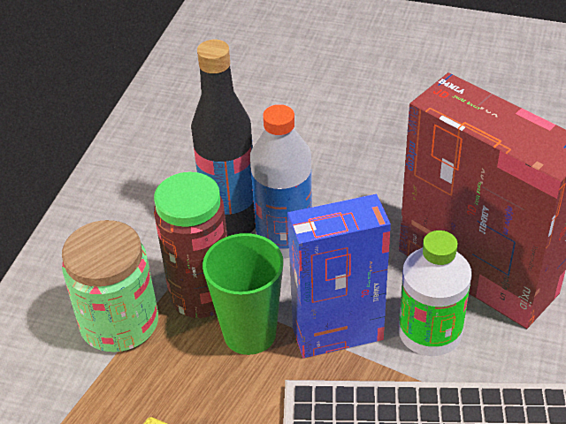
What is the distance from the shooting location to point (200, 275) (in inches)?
37.44

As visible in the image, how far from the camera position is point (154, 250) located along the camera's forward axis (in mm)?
1071

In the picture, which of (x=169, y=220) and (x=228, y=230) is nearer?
(x=169, y=220)

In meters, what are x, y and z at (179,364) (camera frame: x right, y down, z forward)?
(-0.099, 0.147, 0.966)

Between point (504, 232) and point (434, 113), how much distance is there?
0.423 ft

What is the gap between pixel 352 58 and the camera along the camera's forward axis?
1.292 metres

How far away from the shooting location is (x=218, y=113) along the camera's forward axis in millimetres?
964

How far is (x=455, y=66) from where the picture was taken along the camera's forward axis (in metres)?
1.273

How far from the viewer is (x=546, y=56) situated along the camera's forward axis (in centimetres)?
128.2

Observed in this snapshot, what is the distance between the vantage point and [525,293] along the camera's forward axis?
950 millimetres

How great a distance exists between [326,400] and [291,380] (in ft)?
0.136

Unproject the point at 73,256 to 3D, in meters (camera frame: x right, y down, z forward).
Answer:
(-0.191, 0.041, 0.914)

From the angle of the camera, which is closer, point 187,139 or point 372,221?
point 372,221

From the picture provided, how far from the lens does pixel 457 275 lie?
900mm

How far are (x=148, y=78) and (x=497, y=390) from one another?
0.617m

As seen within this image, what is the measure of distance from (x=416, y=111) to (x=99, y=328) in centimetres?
35.8

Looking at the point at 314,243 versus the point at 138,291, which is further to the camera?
the point at 138,291
